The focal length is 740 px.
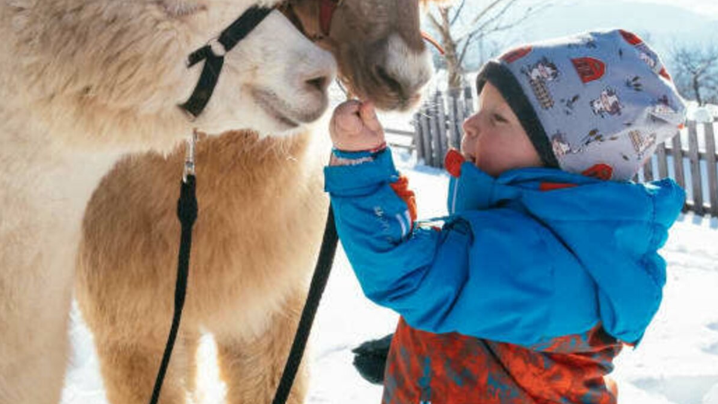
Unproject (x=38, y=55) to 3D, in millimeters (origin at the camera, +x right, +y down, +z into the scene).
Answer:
(-549, -250, 1266)

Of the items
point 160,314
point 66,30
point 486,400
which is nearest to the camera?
point 66,30

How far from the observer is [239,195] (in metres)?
2.12

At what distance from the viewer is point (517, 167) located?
153 centimetres

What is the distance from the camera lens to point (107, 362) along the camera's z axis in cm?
237

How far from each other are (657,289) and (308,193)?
1226mm

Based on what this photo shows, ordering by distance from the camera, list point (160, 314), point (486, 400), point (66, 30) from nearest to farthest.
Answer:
point (66, 30), point (486, 400), point (160, 314)

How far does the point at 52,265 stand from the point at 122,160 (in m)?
0.70

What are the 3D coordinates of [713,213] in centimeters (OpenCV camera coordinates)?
(389, 13, 818)

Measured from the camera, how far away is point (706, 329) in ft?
12.6

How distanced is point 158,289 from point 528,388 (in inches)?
45.5

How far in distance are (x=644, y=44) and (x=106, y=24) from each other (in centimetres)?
107

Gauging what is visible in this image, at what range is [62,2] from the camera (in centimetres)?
126

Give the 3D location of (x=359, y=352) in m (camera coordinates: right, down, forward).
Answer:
(0.00, 0.72, 3.56)

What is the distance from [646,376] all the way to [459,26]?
1242 centimetres

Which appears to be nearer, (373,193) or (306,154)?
(373,193)

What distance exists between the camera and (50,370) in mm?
1690

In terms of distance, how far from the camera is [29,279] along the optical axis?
4.94 feet

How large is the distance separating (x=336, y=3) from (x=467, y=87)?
32.8 feet

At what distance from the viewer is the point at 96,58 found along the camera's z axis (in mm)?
1271

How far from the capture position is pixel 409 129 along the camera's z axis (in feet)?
50.6

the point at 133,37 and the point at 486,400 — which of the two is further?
the point at 486,400

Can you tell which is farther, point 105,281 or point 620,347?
point 105,281
